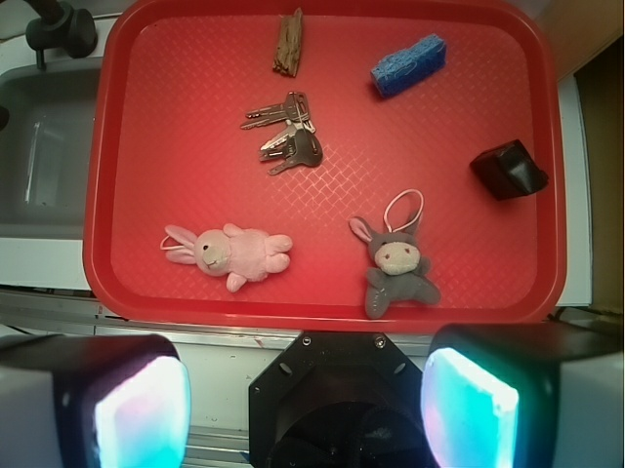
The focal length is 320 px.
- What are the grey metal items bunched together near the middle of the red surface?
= A bunch of keys
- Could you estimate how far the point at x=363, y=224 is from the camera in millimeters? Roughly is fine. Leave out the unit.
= 279
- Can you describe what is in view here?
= A tray with a textured surface holds several small items, including two plush toys, a bunch of keys, a blue bundle, a black object and a brown piece that looks like wood. Part of a sink is visible at the left, and the gripper shows along the bottom edge.
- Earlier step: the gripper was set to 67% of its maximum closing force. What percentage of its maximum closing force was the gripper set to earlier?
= 67%
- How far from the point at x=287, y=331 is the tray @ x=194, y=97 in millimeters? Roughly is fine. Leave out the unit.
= 236
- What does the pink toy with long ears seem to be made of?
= It seems to be made of soft plush fabric.
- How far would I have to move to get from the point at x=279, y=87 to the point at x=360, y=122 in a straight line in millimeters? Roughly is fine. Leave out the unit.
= 83
